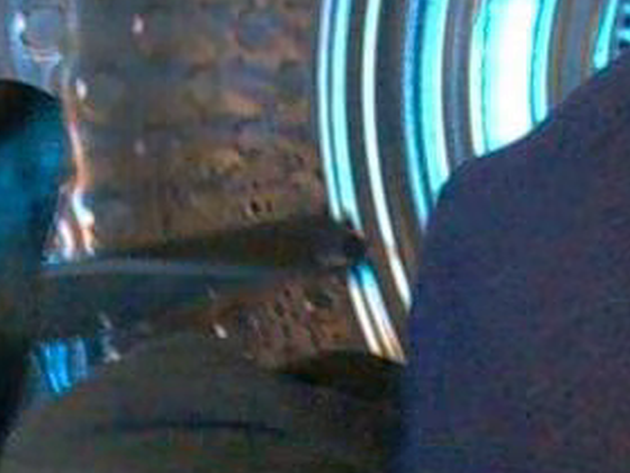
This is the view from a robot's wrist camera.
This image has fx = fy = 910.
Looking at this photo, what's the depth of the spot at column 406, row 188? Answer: 52.3 centimeters
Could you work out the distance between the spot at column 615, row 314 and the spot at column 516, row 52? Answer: 44.6 centimeters
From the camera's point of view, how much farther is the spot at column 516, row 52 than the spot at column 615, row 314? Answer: 42.4 centimeters
